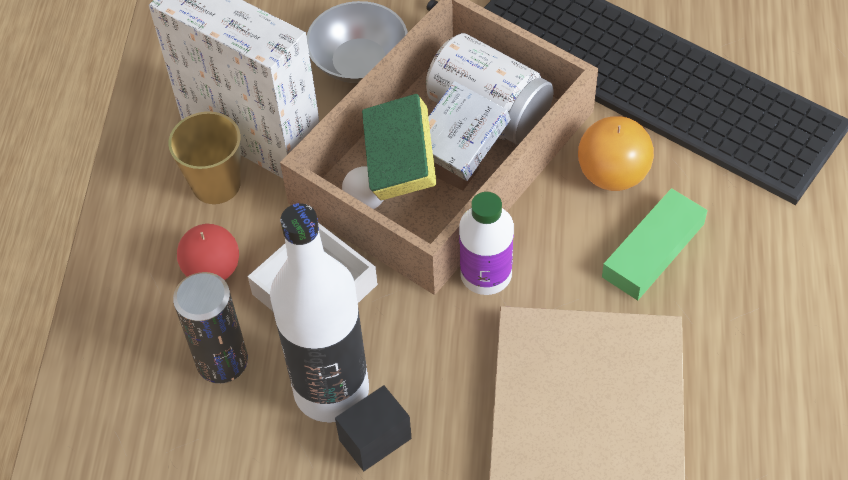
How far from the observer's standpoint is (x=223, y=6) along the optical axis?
1.42m

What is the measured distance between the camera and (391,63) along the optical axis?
1531 millimetres

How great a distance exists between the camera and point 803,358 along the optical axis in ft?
4.57

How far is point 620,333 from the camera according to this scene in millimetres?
1391

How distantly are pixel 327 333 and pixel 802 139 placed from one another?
2.004 feet

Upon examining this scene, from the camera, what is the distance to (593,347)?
4.538 ft

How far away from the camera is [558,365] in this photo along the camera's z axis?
1373 mm

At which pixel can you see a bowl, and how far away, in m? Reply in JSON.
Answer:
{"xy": [353, 39], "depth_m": 1.642}

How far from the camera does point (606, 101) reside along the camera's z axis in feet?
5.14

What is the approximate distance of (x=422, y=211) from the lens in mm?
1504

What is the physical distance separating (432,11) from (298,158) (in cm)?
24.5

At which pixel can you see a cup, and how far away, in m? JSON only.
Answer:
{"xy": [208, 148], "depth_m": 1.526}

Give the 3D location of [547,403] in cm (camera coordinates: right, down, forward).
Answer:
(12.0, 15.9, 135.1)

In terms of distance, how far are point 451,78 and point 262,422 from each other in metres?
0.43

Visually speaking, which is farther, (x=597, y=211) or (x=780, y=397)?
(x=597, y=211)

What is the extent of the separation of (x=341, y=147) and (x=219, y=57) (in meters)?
0.19

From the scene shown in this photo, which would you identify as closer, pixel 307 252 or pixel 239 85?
pixel 307 252

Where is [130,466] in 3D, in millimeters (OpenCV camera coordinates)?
(-285, 220, 1353)
